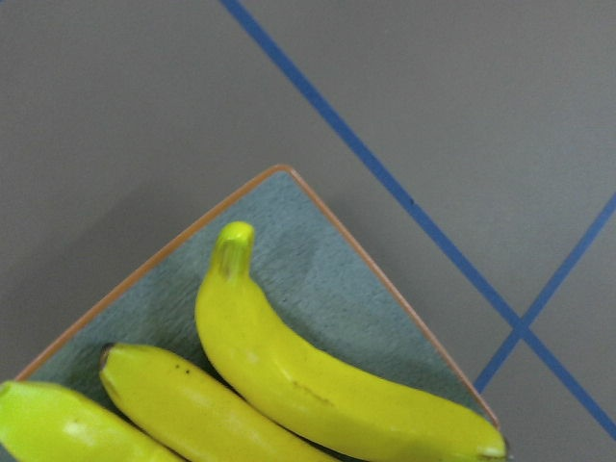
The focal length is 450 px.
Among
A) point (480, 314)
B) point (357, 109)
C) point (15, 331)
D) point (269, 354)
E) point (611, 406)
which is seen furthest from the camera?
point (611, 406)

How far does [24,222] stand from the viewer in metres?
0.260

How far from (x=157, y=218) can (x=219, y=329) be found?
0.099 meters

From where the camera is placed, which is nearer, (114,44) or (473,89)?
(114,44)

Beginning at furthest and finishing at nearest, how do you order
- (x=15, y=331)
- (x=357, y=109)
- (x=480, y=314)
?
(x=480, y=314) > (x=357, y=109) > (x=15, y=331)

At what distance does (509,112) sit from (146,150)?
274 mm

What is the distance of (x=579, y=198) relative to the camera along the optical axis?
0.371m

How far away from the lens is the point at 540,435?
13.88 inches

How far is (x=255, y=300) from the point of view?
22.3 cm

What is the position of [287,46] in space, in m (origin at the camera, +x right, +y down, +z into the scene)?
(-0.014, -0.127, 0.305)

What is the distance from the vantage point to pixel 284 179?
233 mm

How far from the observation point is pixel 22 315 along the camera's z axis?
258mm

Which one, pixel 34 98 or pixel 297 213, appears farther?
pixel 34 98

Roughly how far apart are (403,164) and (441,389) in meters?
0.156

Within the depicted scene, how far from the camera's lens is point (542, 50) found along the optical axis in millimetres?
365

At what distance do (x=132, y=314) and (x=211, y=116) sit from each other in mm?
136

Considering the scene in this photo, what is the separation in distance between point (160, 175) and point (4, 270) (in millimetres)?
103

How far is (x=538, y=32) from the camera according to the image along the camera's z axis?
1.193ft

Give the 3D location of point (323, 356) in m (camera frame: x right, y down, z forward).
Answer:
(0.009, 0.067, 0.243)

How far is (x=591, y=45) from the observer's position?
0.379m

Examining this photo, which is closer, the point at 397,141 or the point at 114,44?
the point at 114,44

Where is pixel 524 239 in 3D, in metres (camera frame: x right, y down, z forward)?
(0.171, 0.005, 0.354)
